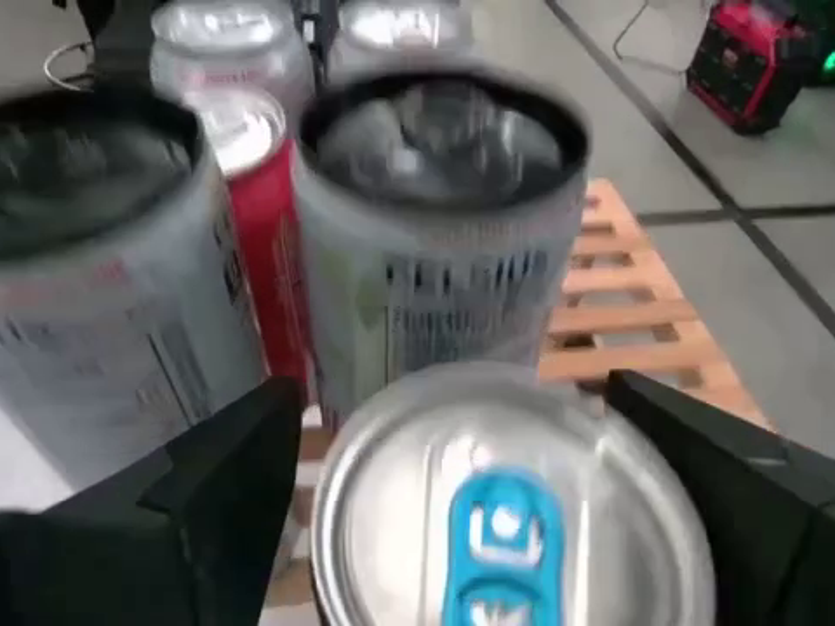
Before approaching the silver can at x=409, y=33, the arm must first move 0.6 centimetres left and 8.1 centimetres up.
You point straight at the canned beverage at x=46, y=214 after moving 6.9 centimetres left and 3.8 centimetres up.
